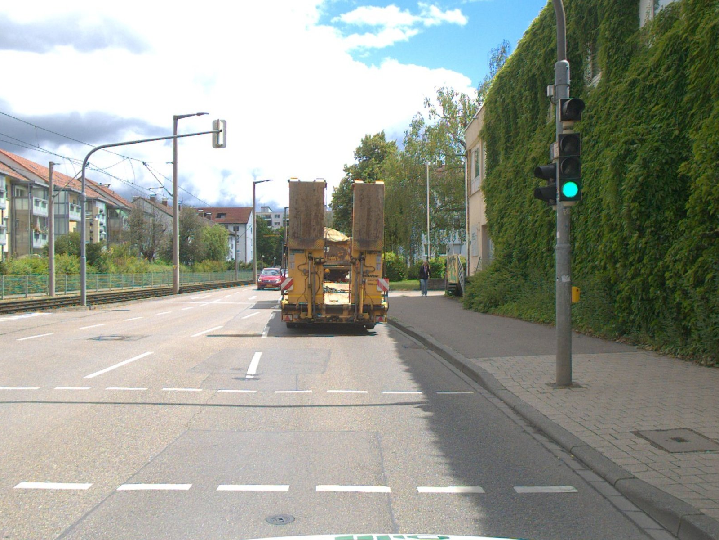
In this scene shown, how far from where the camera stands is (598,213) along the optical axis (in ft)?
51.6

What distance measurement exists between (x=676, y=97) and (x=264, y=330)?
10803 millimetres

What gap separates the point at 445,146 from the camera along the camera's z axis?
54.8 meters

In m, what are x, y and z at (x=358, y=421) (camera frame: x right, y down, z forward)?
(-0.01, 1.54, 7.76)

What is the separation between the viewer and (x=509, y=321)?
62.3 feet

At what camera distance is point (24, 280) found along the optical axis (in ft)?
137

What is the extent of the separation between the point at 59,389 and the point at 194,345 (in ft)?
17.9

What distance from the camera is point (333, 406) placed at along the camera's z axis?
8387 mm

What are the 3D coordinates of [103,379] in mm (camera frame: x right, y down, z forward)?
(-3684, 1489, 10405)

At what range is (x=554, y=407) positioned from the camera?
8101mm

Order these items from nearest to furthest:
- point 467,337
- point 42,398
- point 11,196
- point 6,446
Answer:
point 6,446, point 42,398, point 467,337, point 11,196

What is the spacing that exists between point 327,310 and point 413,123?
33524 mm

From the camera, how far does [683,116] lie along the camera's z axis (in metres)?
12.2

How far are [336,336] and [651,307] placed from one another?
734 centimetres

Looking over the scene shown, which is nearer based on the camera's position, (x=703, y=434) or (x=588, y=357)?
(x=703, y=434)

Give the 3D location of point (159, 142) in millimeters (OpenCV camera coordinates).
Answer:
(-7400, -4476, 26738)

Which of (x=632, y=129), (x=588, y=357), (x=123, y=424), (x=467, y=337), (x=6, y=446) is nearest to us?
(x=6, y=446)

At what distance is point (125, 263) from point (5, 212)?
9904 mm

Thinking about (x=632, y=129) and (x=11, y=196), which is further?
(x=11, y=196)

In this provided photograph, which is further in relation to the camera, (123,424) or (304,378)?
(304,378)

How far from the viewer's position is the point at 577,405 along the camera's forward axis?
26.7ft

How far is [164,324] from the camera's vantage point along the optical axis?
20383 millimetres

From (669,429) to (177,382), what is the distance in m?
6.26
